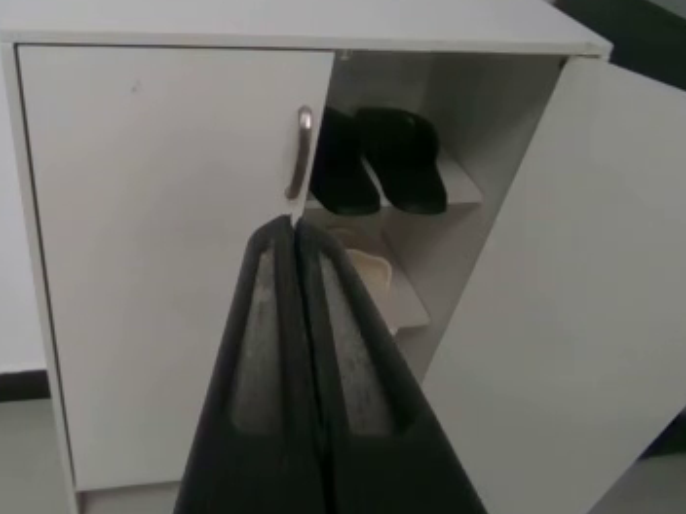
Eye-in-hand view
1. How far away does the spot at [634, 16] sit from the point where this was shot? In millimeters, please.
I'd estimate 726 mm.
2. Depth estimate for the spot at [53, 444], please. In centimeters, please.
94.0 cm from the camera.
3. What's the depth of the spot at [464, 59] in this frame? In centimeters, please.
75.5 cm from the camera.
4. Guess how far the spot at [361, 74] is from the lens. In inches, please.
32.0 in.
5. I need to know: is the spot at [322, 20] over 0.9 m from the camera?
no
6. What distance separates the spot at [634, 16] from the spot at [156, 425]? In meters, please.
Roughly 0.685 m in a straight line.
